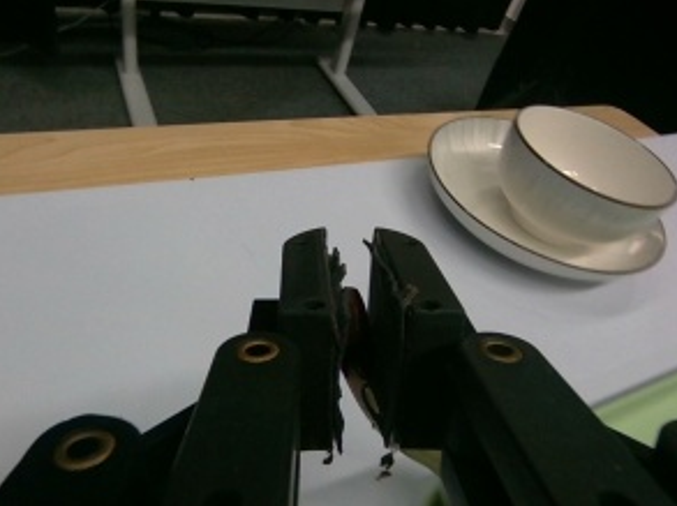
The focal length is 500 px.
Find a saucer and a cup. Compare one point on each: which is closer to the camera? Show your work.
Saucer: pixel (467, 139), depth ≈ 42.2 cm
Cup: pixel (583, 167), depth ≈ 37.7 cm
Compare the depths: 37.7 < 42.2
Closer to the camera: cup
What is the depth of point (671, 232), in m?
0.424
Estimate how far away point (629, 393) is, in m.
0.270
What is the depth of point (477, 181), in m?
0.400
